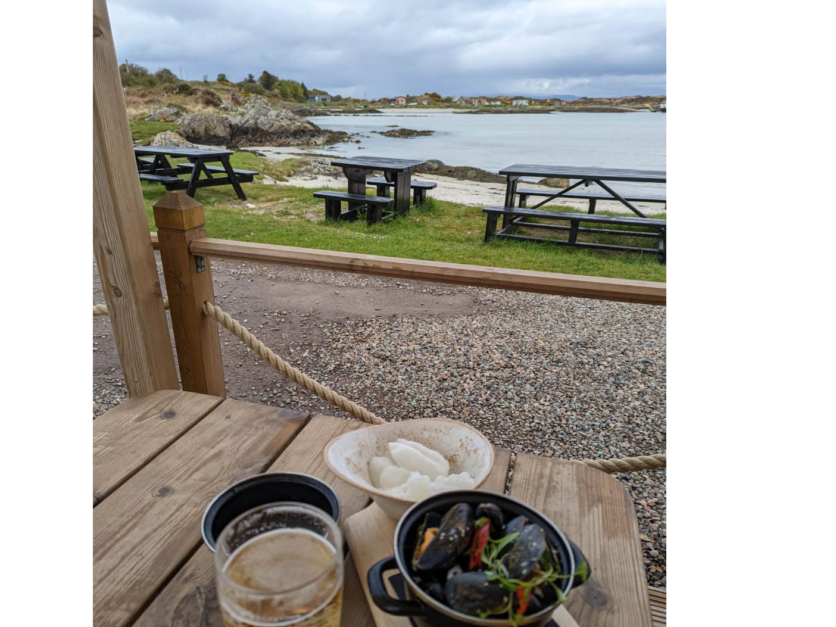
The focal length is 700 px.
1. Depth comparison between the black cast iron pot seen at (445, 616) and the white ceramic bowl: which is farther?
the white ceramic bowl
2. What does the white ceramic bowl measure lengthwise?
roughly 18 centimeters
